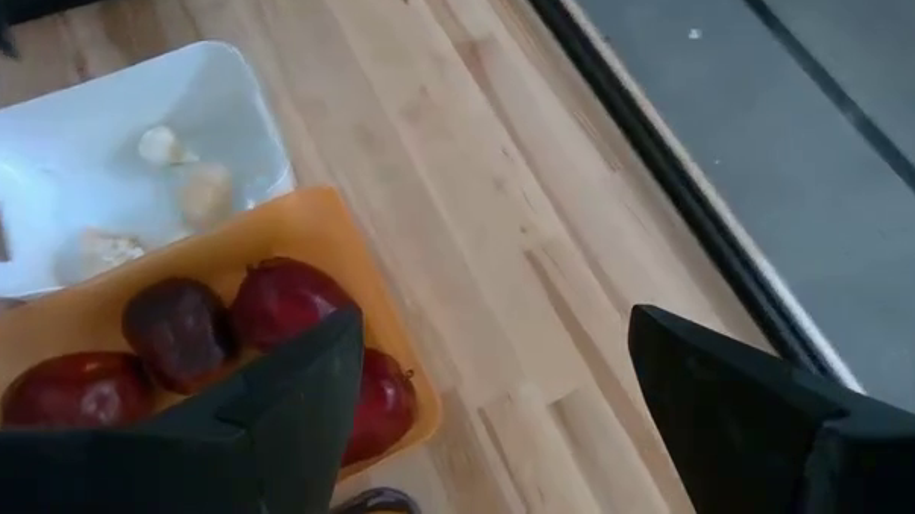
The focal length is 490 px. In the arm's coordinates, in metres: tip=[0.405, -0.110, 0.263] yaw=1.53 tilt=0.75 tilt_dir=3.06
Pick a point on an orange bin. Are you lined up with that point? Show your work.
Orange bin: at (307, 219)
Going straight down, the gripper lands at: (462, 409)
Offset right in the image ≈ -0.115 m
Offset up in the image ≈ 0.126 m
Image right, in the arm's axes = (cos(yaw), sin(yaw)) = (cos(1.53), sin(1.53)) = (0.041, 0.999)
Image up, in the arm's axes = (-sin(yaw), cos(yaw)) = (-0.999, 0.041)
Move = offset right · image right + offset up · image up = -0.115 · (0.041, 0.999) + 0.126 · (-0.999, 0.041) = (-0.131, -0.110) m
Goal = tip + move = (0.405, -0.110) + (-0.131, -0.110) = (0.274, -0.220) m
Length of the move = √((-0.131)² + (-0.110)²) = 0.171 m
Lined up (within 0.02 m)? 0.171 ≥ 0.02, so no
